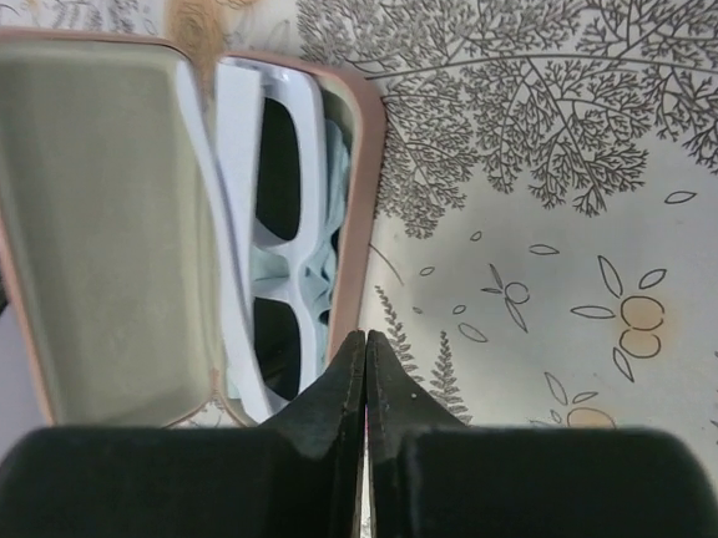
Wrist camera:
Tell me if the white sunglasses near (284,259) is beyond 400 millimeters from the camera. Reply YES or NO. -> NO
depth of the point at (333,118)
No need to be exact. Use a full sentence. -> The range from the camera to the point at (333,118) is 149 millimeters.
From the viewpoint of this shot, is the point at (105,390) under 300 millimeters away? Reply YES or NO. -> YES
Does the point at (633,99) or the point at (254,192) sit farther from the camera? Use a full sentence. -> In this photo, of the point at (633,99) and the point at (254,192), the more distant one is the point at (254,192).
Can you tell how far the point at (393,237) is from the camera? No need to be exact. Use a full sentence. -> The camera sees the point at (393,237) at a depth of 158 millimeters.
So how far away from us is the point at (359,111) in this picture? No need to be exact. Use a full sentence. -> The distance between the lens and the point at (359,111) is 138 millimeters.
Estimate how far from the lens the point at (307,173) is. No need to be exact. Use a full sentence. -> Looking through the camera, the point at (307,173) is about 153 millimeters away.
